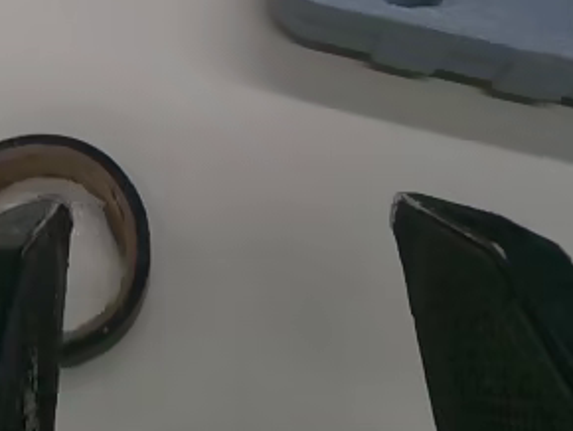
Between the roll at [135, 248] and the spot at pixel [255, 64], the more distant from the lens is the spot at pixel [255, 64].
Seen from the camera, the spot at pixel [311, 14] lies at a depth of 15.5 cm.
Seen from the camera, the spot at pixel [265, 84] lies at a depth of 16.6 cm.
Out of the spot at pixel [483, 323] and the spot at pixel [441, 109], closest to the camera is the spot at pixel [483, 323].
The picture puts the spot at pixel [196, 32] at a depth of 16.8 cm.
In camera coordinates, the spot at pixel [91, 198] has a depth of 15.1 cm.
The distance of the spot at pixel [255, 64] from the roll at [135, 248] is about 5.1 cm.
